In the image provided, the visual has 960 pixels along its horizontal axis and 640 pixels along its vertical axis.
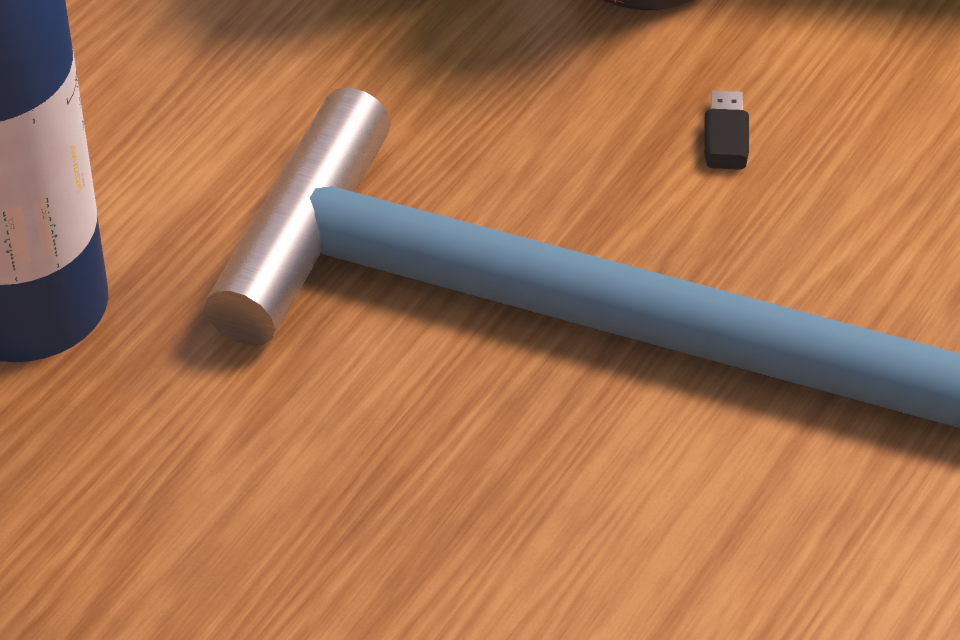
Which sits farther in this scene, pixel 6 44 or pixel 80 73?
pixel 80 73

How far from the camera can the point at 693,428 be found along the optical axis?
3.049 feet

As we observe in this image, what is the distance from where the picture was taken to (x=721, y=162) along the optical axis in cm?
101.2

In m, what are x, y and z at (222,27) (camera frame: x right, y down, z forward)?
(-0.102, -0.116, 1.068)

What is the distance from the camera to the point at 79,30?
106.6cm

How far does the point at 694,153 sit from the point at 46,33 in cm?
27.4

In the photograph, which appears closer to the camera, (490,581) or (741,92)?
(490,581)

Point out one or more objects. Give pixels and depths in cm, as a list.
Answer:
- USB stick (726, 131): 101.6 cm

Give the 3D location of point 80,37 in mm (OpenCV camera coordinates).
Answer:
(-157, -111, 1064)

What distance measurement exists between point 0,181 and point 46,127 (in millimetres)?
24

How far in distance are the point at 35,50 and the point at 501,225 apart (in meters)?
0.21

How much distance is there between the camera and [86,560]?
891mm

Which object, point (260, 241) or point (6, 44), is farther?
point (260, 241)

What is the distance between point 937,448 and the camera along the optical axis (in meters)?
0.92

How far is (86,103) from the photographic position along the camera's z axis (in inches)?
40.87

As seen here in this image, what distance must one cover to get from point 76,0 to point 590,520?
329mm

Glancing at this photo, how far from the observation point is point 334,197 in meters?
0.97

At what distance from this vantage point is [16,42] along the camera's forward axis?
0.85m
